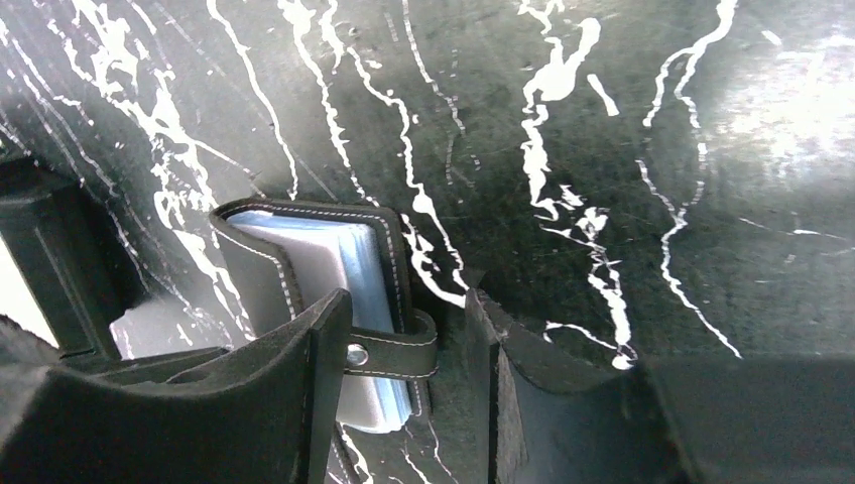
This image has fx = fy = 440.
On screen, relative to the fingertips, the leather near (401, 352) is lower.
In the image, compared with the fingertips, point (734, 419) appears lower.
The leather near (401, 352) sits 1.8 cm from the gripper's fingertips.
